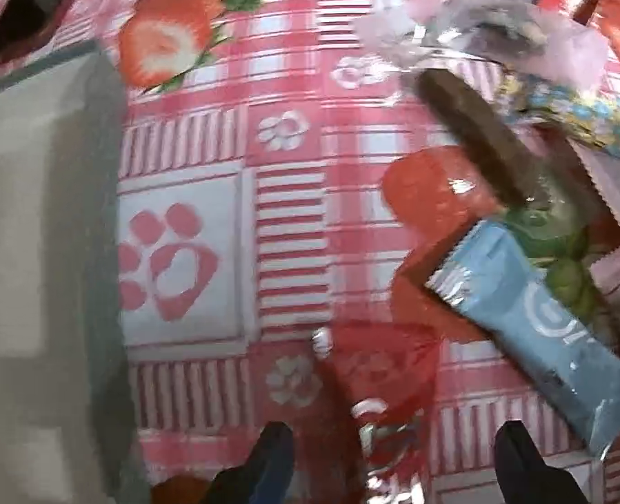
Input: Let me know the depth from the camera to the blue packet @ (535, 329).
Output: 14.3 cm.
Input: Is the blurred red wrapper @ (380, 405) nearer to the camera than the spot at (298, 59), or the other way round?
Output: The blurred red wrapper @ (380, 405).
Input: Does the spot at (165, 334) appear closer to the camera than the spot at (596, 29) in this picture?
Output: Yes.
